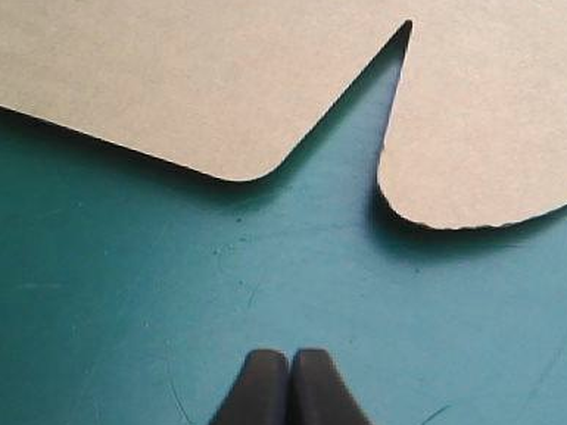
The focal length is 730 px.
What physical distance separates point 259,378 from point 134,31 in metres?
0.22

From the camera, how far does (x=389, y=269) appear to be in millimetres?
253

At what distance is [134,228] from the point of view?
25.8 cm

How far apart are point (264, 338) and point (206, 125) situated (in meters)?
0.09

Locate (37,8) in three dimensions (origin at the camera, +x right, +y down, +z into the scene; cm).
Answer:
(-10.1, -8.4, 29.9)

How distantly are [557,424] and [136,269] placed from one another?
0.478 feet

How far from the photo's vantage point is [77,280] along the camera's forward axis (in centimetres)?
24.9

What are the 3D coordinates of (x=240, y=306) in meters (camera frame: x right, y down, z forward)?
(-0.014, 0.032, 0.246)

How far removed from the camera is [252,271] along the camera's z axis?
9.92 inches

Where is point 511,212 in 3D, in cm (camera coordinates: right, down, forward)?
(7.8, 0.0, 25.1)

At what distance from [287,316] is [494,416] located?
0.07 metres

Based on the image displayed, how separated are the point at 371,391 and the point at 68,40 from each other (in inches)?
7.10

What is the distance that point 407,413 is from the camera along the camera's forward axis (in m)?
0.23

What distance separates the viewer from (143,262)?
252 mm

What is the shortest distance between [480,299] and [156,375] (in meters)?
0.11

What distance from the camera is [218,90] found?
0.28 metres

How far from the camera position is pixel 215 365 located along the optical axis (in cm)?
23.7

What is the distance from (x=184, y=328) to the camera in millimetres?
242
